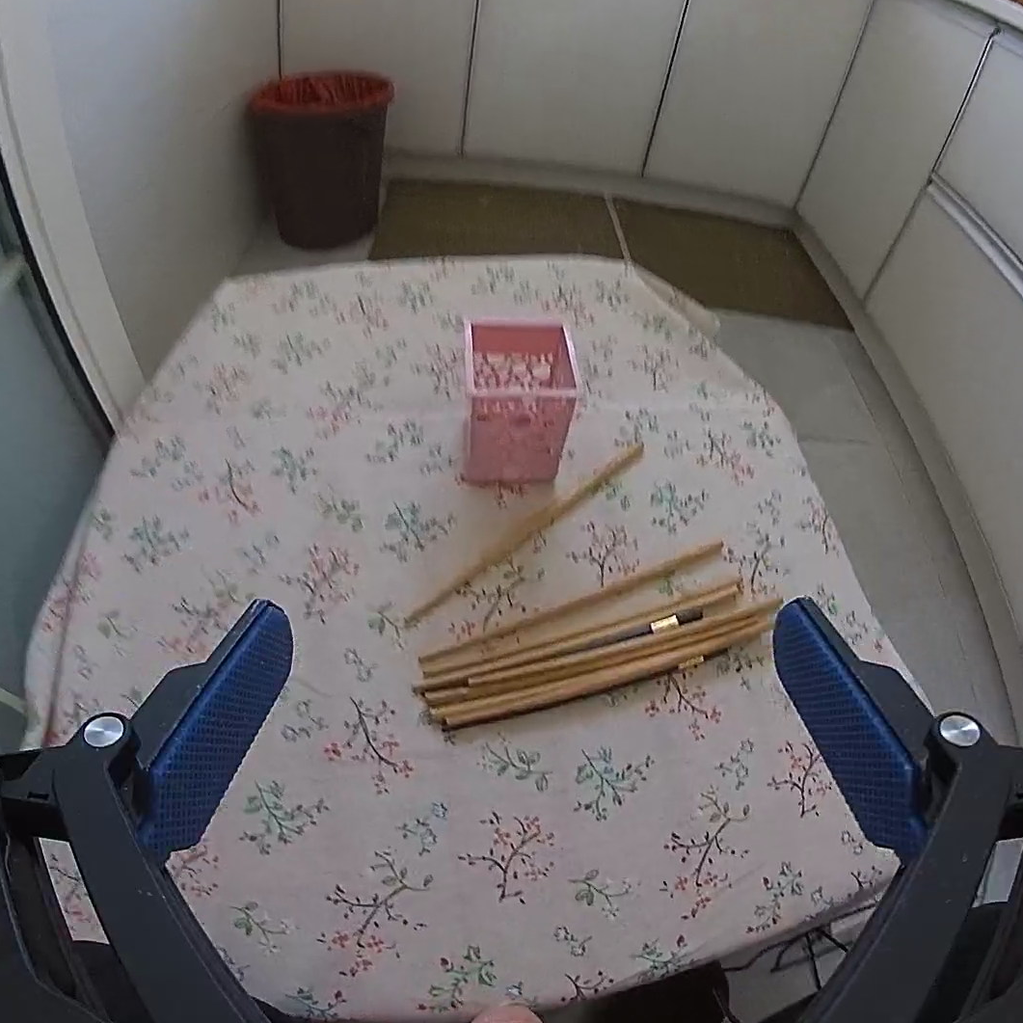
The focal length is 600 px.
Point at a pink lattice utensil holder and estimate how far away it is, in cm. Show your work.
Location: (523, 371)
Opposite edges: (521, 482), (522, 321)
Apparent size = sqrt((522 - 521)**2 + (482 - 321)**2) = 161 px
Real size ~ 12.1 cm
Distance from the camera = focal length * real size / apparent size = 600 * 12.1 / 161 = 45.1 cm
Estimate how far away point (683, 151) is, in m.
1.196
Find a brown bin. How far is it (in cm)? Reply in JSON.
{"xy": [319, 127], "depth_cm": 83.0}
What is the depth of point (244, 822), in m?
0.270
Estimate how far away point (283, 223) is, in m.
1.007
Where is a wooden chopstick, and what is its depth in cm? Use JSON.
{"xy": [613, 467], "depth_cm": 48.0}
